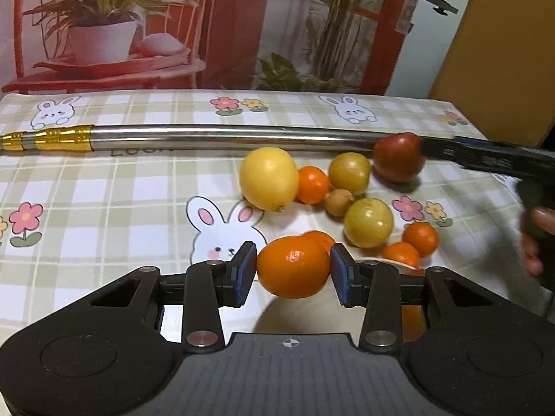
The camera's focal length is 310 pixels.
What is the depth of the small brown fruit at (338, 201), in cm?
28.9
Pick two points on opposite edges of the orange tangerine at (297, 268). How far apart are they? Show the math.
True size ≈ 3.0 cm
Opposite edges: (291, 235), (304, 297)
Size in the image = √((304 − 291)² + (297 − 235)²) = 63 px
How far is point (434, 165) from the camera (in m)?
0.407
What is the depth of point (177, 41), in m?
0.524
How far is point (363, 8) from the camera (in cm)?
60.2
